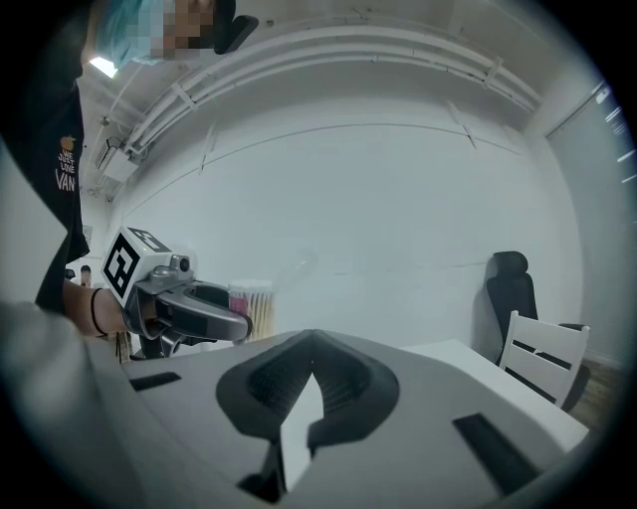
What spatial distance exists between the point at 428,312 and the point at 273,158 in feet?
4.82

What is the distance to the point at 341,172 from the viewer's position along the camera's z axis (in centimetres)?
89.3

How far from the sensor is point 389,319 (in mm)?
753

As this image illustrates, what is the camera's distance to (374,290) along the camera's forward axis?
0.79 metres

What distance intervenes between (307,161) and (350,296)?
93.0 centimetres

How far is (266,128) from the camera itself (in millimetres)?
1086

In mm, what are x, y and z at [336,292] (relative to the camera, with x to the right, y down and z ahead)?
(110, 214, 820)

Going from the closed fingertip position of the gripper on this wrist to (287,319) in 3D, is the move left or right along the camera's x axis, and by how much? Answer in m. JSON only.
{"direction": "left", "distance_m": 0.173}

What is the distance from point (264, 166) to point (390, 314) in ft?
4.30

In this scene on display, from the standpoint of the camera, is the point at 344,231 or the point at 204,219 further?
the point at 204,219

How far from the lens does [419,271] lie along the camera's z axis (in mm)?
753

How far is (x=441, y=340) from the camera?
2.237ft

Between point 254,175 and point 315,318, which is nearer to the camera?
point 315,318

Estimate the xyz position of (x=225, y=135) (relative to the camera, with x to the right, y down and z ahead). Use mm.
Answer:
(-970, -1261, 1193)

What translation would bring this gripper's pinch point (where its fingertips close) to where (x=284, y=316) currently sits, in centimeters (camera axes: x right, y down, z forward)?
(-19.2, 32.2, 75.0)

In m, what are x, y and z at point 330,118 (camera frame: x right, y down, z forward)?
(0.111, -1.096, 0.963)

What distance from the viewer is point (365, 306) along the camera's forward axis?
0.78 meters

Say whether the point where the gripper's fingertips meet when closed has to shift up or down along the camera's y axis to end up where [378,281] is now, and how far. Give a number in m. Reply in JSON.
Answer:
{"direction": "down", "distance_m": 0.098}

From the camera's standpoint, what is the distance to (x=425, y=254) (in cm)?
75.6

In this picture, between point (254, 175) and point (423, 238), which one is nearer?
point (423, 238)

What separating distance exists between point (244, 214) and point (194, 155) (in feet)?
4.02

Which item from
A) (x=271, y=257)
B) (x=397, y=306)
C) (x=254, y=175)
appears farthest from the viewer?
(x=254, y=175)

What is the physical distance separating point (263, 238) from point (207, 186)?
32.56 inches

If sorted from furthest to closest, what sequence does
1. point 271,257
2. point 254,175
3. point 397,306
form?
point 254,175, point 271,257, point 397,306

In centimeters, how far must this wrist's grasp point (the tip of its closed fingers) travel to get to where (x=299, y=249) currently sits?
78.9

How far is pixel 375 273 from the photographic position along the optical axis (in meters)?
0.80

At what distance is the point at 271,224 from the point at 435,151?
129.3 centimetres
